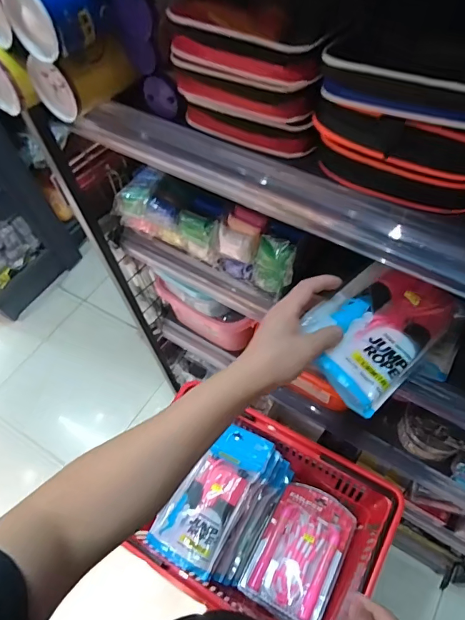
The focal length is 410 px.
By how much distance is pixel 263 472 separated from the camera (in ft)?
2.470

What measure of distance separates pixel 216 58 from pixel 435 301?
0.358 metres

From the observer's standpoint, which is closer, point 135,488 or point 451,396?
point 135,488

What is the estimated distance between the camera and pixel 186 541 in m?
0.701

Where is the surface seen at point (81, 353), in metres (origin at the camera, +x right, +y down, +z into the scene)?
(-0.710, 0.209, 1.963)

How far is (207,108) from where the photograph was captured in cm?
46.1

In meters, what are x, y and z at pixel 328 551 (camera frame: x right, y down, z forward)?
(0.187, 0.469, 0.752)

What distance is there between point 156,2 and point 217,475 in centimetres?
69.4

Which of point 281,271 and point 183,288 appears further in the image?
point 183,288

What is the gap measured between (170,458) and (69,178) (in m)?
0.458

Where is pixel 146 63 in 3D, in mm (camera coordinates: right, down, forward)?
(-93, -266, 471)

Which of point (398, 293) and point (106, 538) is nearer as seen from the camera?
point (106, 538)

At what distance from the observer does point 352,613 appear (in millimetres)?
487

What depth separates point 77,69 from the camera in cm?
44.3

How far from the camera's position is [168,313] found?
987 millimetres

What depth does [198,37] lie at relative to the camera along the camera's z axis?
399 mm

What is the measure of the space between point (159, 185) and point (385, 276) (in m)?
0.374

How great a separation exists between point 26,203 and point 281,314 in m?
1.566

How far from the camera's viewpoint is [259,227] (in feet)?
2.015

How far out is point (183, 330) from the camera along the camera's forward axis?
1000 millimetres

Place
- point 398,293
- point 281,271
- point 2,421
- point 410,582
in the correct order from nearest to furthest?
1. point 398,293
2. point 281,271
3. point 410,582
4. point 2,421

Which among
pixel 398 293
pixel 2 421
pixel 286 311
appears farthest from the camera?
pixel 2 421

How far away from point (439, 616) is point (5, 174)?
6.758 ft
